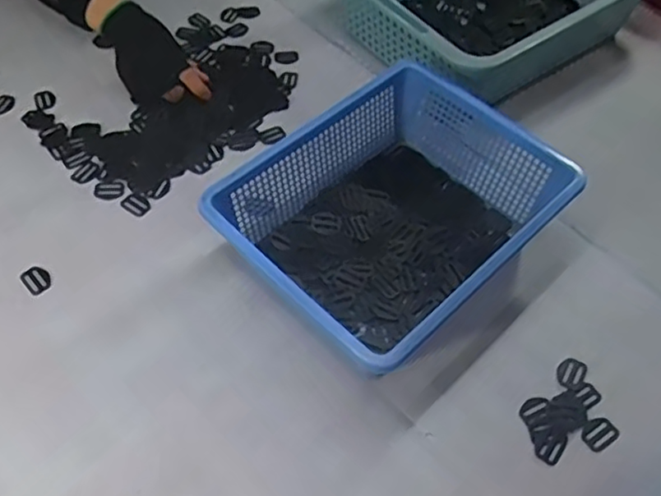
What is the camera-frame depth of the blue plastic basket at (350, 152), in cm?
64.3
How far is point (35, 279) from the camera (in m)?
0.643
